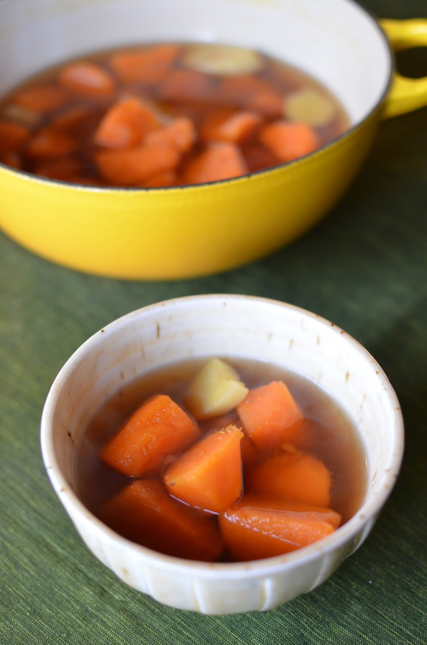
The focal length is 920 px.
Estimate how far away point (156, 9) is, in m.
0.508
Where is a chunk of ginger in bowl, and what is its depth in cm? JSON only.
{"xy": [214, 390], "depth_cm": 33.1}
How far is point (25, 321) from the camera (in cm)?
40.6
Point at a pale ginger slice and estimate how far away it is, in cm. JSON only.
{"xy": [221, 59], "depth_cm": 49.4}
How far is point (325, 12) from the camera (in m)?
0.472
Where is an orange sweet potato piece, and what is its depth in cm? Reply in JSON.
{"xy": [273, 526], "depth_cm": 28.0}
